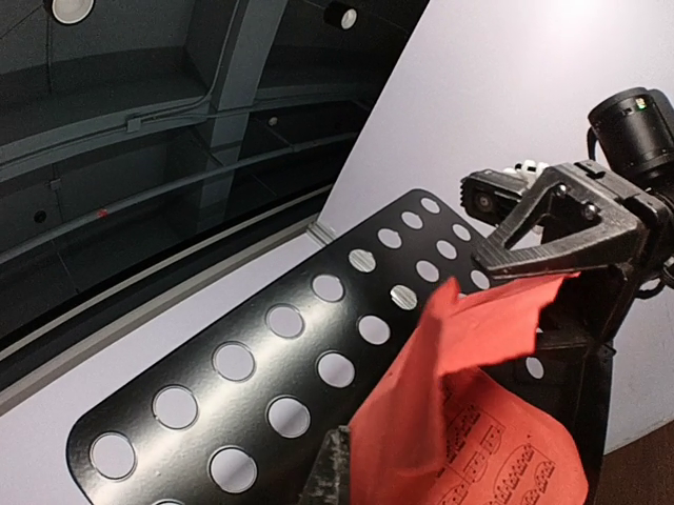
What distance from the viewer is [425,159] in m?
0.652

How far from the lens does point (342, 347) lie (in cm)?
21.7

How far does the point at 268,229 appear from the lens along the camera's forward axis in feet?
9.931

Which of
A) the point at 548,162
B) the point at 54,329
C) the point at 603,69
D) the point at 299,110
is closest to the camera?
the point at 603,69

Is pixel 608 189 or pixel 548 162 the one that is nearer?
pixel 608 189

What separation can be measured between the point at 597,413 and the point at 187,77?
8.699 feet

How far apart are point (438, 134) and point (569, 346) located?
532mm

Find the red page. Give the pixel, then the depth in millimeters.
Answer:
(473, 422), 199 millimeters

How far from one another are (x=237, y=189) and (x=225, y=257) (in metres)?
0.701

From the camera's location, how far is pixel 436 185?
65.9cm

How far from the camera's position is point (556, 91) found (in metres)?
0.460

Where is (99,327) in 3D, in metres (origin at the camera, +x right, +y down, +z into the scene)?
(-1.700, 0.447, 2.000)

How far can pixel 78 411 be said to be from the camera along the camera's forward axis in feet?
1.361

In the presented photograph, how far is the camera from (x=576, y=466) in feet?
0.578

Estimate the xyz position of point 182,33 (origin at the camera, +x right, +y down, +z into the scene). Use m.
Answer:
(-1.107, -1.547, 1.865)

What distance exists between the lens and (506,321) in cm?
12.2

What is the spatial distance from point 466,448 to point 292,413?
106mm

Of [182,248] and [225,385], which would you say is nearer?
[225,385]
